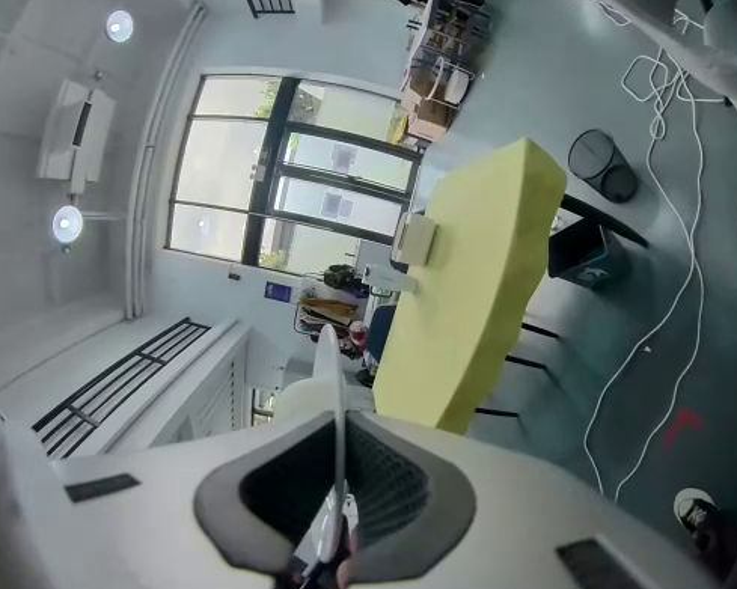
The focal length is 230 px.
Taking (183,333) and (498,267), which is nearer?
(498,267)

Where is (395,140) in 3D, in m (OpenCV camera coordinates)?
(0.507, -2.651, 3.551)

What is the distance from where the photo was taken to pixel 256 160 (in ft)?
11.32

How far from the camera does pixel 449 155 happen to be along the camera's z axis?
2623 millimetres

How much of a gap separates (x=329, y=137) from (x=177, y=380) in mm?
4298

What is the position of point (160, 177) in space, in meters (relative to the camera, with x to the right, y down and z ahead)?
(-3.680, -2.207, 2.903)

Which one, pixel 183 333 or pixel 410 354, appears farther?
pixel 183 333

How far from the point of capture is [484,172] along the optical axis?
0.64m

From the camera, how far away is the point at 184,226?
11.632 ft

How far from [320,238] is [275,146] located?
1832mm

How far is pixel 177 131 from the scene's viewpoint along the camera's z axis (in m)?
2.85

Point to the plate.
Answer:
[326,378]

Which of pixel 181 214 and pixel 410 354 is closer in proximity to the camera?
pixel 410 354

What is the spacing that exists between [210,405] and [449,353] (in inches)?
161.34

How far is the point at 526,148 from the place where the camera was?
46.8 cm

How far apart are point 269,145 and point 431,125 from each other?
266.8cm

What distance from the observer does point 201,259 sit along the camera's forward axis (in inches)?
135.76

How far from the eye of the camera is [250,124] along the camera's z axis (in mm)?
3269
